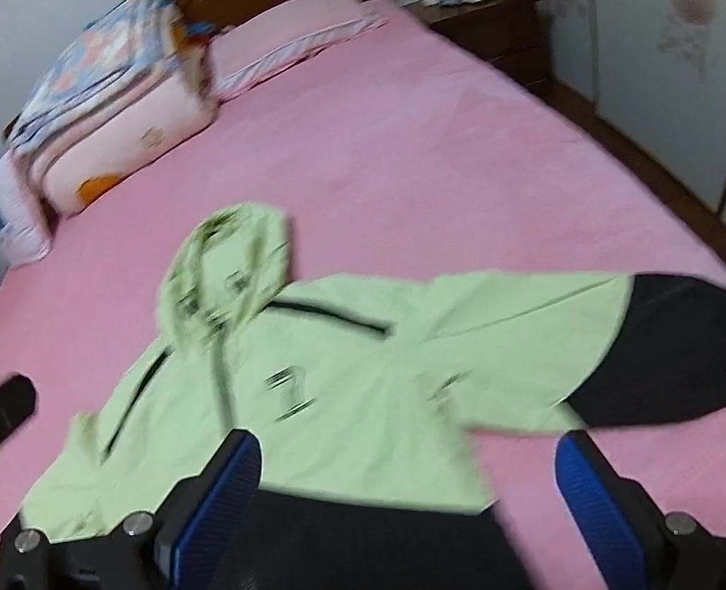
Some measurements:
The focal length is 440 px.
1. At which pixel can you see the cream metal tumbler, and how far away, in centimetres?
I can't spot any cream metal tumbler.
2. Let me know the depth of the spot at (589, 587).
27.0 centimeters from the camera.
